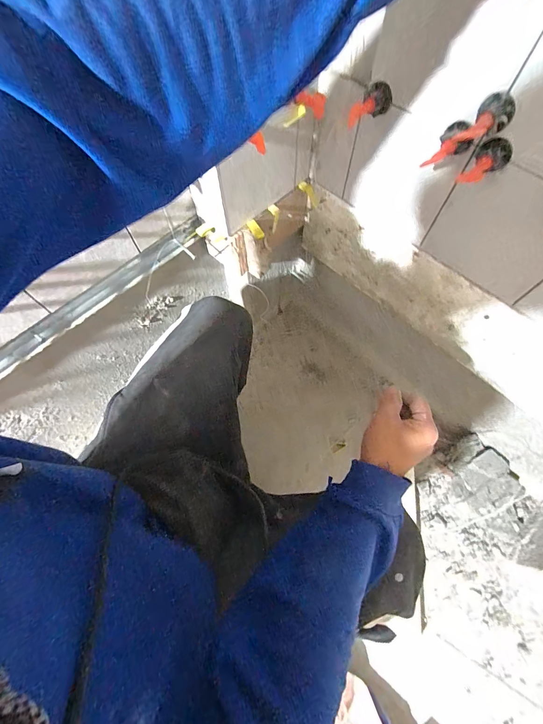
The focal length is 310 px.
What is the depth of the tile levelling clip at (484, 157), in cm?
33.5
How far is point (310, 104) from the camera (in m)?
0.380
